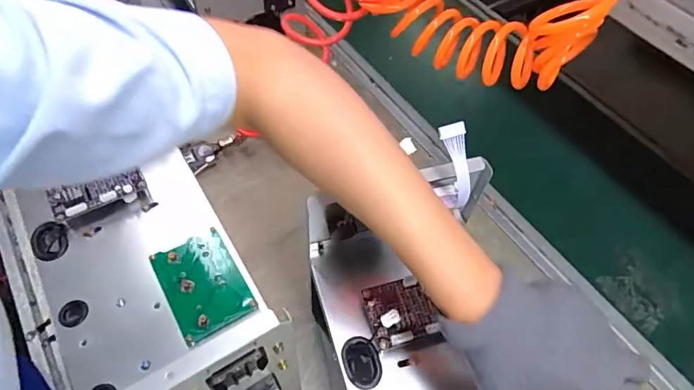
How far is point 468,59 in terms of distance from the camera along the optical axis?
478mm

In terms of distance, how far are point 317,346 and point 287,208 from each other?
0.721 feet

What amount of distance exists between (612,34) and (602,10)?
2.088 feet

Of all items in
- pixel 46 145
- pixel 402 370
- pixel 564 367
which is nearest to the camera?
pixel 46 145

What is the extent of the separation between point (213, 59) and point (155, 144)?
2.26 inches

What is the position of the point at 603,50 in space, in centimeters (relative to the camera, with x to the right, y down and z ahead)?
(51.3, -28.8, 92.9)

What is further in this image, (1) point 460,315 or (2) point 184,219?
(2) point 184,219

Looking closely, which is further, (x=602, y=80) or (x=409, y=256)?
(x=602, y=80)

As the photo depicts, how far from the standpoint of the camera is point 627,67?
3.056 ft

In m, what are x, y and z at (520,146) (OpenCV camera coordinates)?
(0.329, -0.091, 0.883)

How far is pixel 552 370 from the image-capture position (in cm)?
28.6

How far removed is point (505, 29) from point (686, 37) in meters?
0.16

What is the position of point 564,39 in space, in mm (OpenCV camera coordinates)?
(179, -128, 382)

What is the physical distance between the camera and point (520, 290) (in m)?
0.32

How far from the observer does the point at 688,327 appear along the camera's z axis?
0.65 m

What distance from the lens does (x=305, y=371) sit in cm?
59.8

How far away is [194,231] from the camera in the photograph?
1.622 feet

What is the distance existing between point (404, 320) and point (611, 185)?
0.61m

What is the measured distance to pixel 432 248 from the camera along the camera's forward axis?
29.7 centimetres

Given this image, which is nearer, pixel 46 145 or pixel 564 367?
pixel 46 145

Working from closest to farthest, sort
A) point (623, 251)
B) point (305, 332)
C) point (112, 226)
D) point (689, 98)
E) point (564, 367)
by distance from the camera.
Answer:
point (564, 367) < point (112, 226) < point (305, 332) < point (623, 251) < point (689, 98)

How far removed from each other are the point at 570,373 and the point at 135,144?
28.5cm

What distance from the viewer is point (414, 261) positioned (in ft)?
1.00
